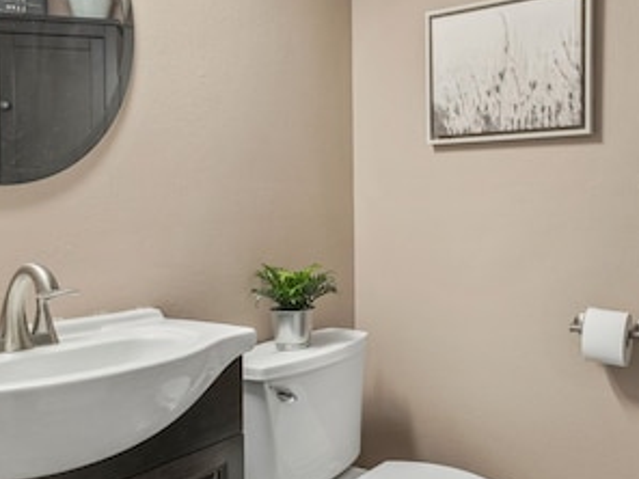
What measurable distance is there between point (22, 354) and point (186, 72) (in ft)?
2.52

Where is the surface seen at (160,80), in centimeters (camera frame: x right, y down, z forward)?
(-36, -38, 158)

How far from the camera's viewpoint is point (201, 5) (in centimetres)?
166

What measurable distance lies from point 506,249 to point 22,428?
1.28m

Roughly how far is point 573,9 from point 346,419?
1.24 meters

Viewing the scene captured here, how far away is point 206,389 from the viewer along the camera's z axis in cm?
124

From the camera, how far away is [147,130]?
1.56 meters

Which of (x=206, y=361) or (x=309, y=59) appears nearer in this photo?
(x=206, y=361)

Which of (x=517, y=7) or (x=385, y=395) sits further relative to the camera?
(x=385, y=395)

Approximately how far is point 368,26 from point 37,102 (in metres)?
1.07

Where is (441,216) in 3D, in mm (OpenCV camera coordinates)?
(385, -71, 1923)

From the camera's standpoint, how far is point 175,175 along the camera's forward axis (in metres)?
1.62

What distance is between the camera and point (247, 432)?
5.11 feet

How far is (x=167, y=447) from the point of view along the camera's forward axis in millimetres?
1189

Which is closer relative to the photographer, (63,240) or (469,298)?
(63,240)

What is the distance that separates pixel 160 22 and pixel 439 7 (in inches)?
32.3

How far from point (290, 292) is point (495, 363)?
2.15 feet

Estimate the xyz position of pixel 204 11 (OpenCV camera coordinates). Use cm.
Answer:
(-28, -58, 167)

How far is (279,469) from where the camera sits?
1534 millimetres

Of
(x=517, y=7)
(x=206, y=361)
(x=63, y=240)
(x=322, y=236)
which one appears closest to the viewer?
(x=206, y=361)

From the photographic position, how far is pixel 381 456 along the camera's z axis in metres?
2.09

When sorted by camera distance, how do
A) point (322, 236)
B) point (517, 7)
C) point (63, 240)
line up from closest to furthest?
point (63, 240), point (517, 7), point (322, 236)

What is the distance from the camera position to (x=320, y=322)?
6.62 feet
